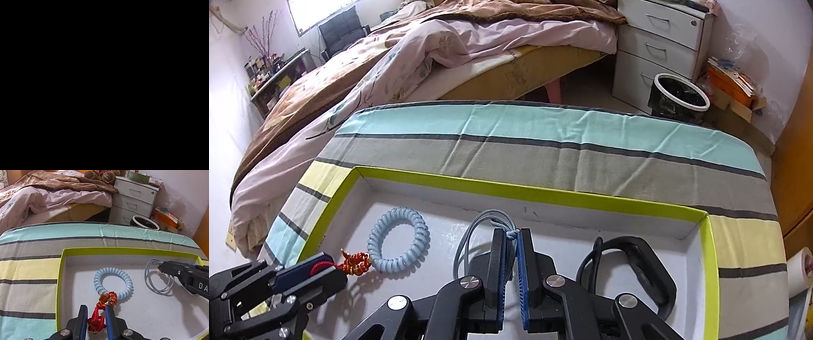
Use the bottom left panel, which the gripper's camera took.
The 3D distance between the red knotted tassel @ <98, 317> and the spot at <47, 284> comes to 9cm.
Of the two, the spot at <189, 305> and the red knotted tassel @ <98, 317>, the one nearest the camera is the red knotted tassel @ <98, 317>.
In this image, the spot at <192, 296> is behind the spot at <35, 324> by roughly 7cm.
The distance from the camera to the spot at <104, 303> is 13cm.
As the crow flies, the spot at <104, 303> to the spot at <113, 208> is 118cm.
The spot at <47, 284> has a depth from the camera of 15cm.
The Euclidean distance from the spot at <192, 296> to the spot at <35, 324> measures 25cm.
